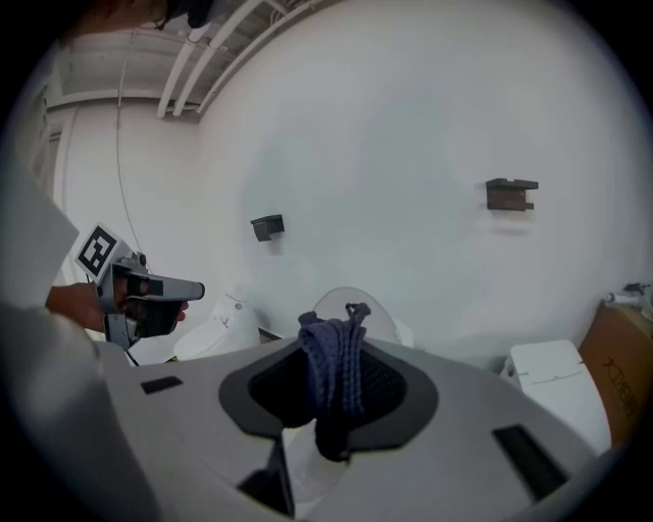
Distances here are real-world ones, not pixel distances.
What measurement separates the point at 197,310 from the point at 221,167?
1.451 meters

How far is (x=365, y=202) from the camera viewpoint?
0.610 meters

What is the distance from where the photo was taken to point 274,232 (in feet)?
2.986

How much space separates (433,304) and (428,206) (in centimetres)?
40.9

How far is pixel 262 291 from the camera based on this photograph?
1.179m

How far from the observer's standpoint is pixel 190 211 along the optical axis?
1.627 meters

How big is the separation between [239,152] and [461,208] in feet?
4.435

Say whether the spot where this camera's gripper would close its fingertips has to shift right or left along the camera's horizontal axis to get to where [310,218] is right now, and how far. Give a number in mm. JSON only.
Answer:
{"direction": "left", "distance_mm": 92}

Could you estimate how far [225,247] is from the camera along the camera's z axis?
1.287 meters

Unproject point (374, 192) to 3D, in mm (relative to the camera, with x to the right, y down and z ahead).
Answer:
(181, -285, 579)

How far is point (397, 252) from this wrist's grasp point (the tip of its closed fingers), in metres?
0.584

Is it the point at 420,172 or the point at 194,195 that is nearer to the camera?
the point at 420,172

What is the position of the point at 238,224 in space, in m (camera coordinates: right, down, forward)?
(-0.721, -0.296, 1.088)

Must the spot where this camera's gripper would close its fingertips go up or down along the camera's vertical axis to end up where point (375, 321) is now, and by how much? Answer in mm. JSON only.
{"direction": "down", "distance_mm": 102}

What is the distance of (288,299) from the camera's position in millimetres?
1047

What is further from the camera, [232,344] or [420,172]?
[232,344]

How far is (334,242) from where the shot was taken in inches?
29.09

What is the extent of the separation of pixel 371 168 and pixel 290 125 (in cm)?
52.6

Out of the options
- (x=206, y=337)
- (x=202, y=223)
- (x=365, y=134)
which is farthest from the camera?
(x=202, y=223)

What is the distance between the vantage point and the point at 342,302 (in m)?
0.433

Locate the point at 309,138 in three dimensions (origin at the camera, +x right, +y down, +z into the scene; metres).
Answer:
(-0.100, -0.606, 0.628)

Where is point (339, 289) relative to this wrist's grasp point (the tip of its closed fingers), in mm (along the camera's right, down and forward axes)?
(34, 25, 342)

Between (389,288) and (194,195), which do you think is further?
(194,195)

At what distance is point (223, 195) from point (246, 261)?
611mm

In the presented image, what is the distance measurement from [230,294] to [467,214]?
203.6cm

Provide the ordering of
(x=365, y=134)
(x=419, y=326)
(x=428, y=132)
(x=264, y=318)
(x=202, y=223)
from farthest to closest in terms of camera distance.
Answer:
(x=202, y=223) → (x=264, y=318) → (x=419, y=326) → (x=365, y=134) → (x=428, y=132)

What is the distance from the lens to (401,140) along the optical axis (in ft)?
1.518
